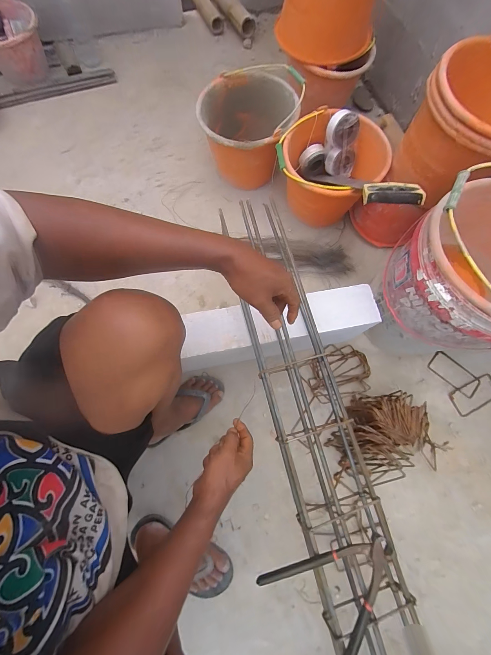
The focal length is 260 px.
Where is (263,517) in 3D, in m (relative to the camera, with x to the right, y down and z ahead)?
(0.048, 0.494, 0.688)

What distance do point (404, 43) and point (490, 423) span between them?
4.601 feet

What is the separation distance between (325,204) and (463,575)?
3.527 ft

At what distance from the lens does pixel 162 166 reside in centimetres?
103.0

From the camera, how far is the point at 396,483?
0.758 meters

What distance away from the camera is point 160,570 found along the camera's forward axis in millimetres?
307

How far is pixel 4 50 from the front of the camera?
1122 millimetres

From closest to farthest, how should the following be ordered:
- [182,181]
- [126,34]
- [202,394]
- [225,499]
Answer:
[225,499]
[202,394]
[182,181]
[126,34]

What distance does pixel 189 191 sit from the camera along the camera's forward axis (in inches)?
39.85

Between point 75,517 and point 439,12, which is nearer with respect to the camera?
point 75,517

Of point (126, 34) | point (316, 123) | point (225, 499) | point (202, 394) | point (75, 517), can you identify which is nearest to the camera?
point (75, 517)

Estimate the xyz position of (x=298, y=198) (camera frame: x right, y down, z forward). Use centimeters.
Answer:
(16.5, -40.0, 82.0)

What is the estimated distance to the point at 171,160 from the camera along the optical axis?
3.465 ft

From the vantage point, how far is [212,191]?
100.1 centimetres

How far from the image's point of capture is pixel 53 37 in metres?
1.303

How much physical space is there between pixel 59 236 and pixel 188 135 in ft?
3.490

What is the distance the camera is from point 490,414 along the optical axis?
32.91 inches

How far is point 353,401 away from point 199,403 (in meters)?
0.438

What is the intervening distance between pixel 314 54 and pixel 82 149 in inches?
39.32

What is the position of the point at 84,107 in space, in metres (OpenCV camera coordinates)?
(-0.689, -0.939, 1.127)

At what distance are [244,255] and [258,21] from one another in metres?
1.770

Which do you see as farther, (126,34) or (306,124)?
(126,34)
